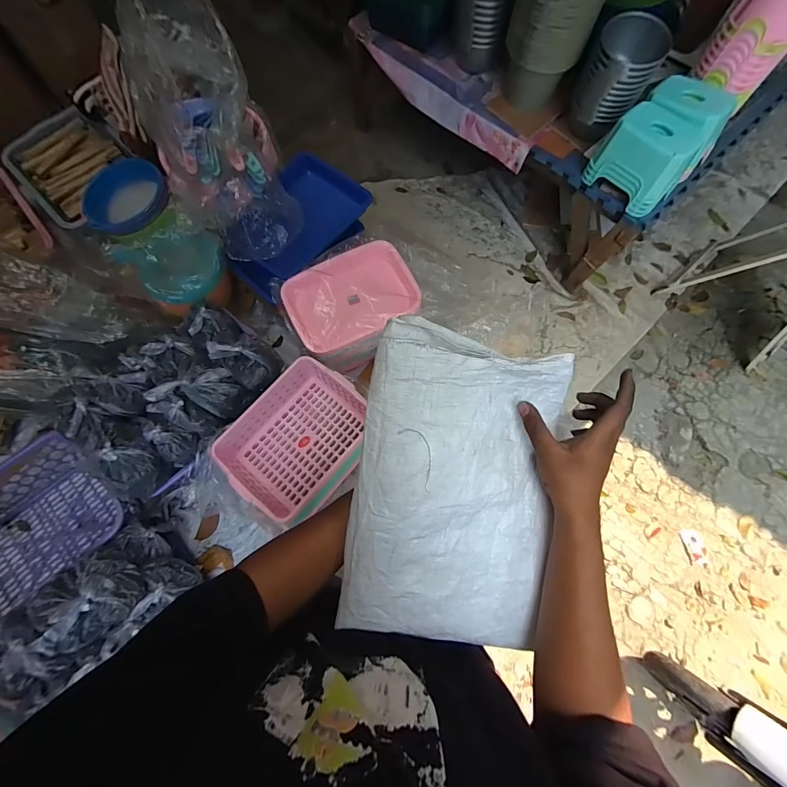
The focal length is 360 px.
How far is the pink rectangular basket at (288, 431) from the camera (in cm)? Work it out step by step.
Edge pixels: (354, 386), (242, 498)
Actual size ~ 35.0 cm
Size in the image = sqrt((354 - 242)**2 + (498 - 386)**2) = 158 px
Distance from the camera = focal length * actual size / size in the image = 360 * 35.0 / 158 = 79.7 cm
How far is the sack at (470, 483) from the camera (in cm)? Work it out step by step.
Edge pixels: (468, 337), (423, 638)
Actual size ~ 34.6 cm
Size in the image = sqrt((468 - 423)**2 + (638 - 337)**2) = 304 px
Distance from the camera = focal length * actual size / size in the image = 360 * 34.6 / 304 = 41.0 cm
